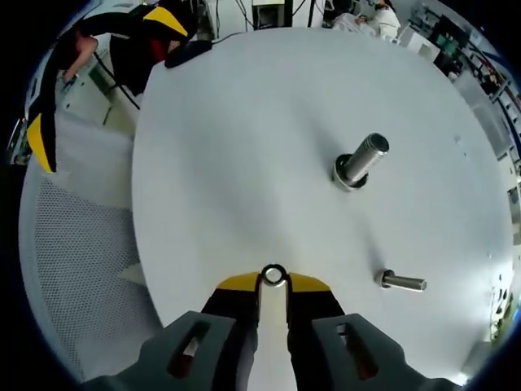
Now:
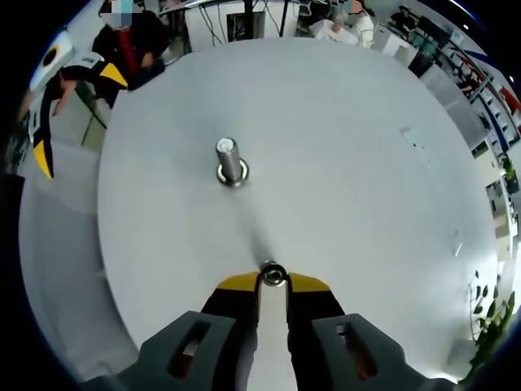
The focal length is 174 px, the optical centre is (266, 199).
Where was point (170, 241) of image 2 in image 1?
[265, 259]
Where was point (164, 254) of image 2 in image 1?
hidden
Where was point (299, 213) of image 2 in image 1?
[404, 221]
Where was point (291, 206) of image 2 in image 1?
[397, 213]
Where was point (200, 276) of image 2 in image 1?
hidden
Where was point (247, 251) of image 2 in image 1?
[363, 264]
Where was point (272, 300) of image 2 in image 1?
[378, 312]
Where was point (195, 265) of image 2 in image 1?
hidden
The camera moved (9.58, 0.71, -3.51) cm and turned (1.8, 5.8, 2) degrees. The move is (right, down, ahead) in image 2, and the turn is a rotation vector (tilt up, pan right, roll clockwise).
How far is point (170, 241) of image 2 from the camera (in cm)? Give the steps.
In image 1: (265, 259)
Lens distortion: too large to triangulate
Depth by eye ≈ 17.2 cm
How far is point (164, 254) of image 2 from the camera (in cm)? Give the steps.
In image 1: hidden, so can't triangulate
Depth by eye ≈ 16.7 cm
